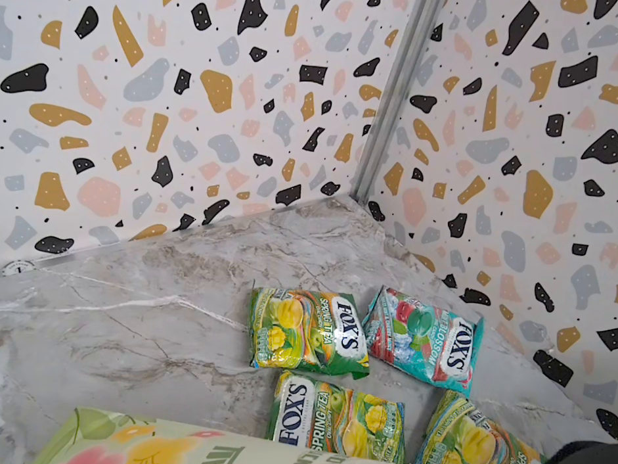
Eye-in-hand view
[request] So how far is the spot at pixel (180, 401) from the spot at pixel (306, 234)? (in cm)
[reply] 36.6 centimetres.
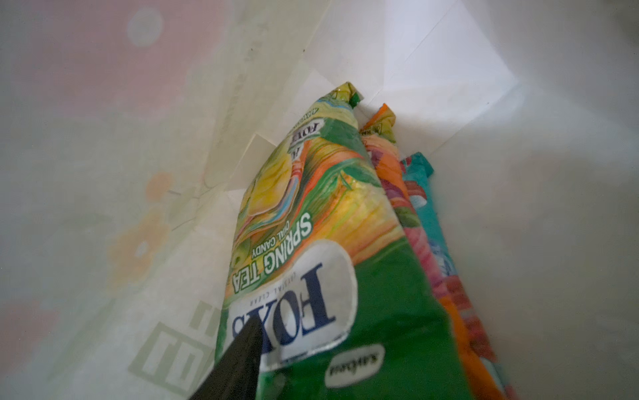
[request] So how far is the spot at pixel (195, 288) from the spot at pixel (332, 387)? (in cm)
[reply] 12.5 centimetres.
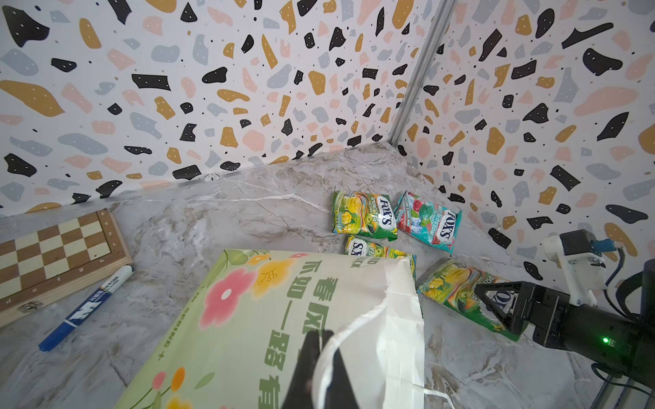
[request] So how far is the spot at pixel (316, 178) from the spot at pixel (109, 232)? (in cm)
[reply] 43.0 centimetres.
